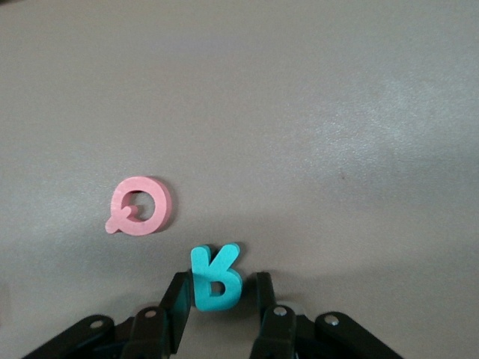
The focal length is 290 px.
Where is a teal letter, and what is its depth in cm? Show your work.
Location: (206, 272)
Edge pixels: (215, 256), (219, 310)
Apparent size = √((219 − 215)² + (310 − 256)²) = 54 px
Physical size ≈ 2.8 cm
Distance from the camera = focal length × physical size / apparent size = 290 × 2.8 / 54 = 15.0 cm
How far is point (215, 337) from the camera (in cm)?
15.8
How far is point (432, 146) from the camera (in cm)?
15.2
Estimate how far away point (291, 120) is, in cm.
15.9
